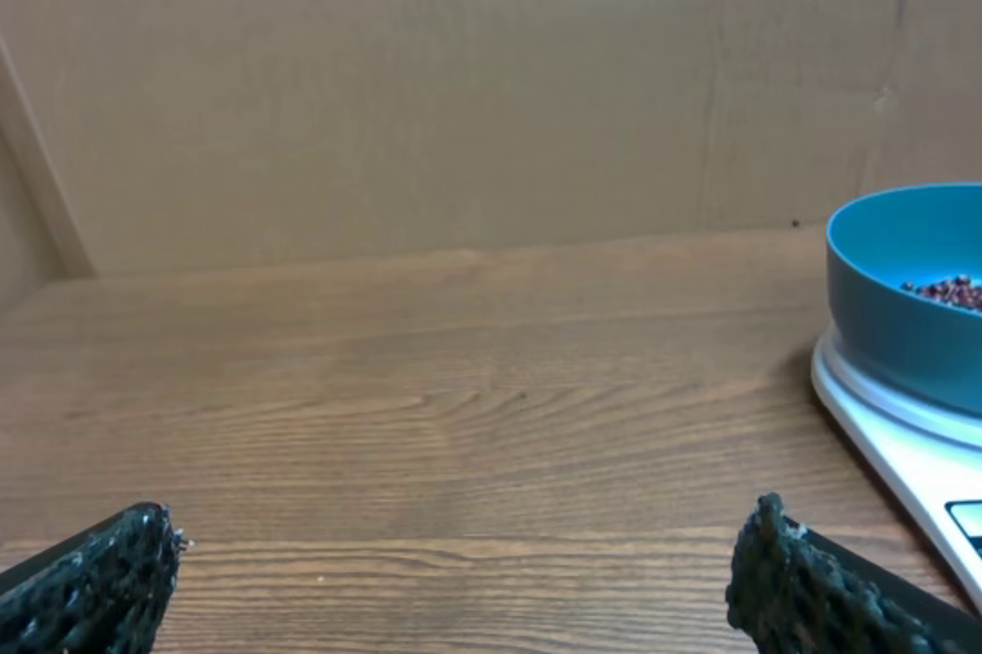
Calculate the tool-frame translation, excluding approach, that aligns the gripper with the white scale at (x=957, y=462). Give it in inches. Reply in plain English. The alignment correction needed for the white scale at (x=957, y=462) in gripper coordinates is 9.2 inches right and 4.2 inches down.
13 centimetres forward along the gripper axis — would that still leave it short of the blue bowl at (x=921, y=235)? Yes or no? yes
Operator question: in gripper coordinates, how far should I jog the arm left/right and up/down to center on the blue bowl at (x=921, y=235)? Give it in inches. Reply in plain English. To center the blue bowl at (x=921, y=235) on the tool axis, the gripper moves 11.1 inches right and 1.4 inches down.
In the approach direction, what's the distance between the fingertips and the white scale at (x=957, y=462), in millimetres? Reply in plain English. Projected onto the approach axis, the distance from the fingertips to the white scale at (x=957, y=462) comes to 150 millimetres.
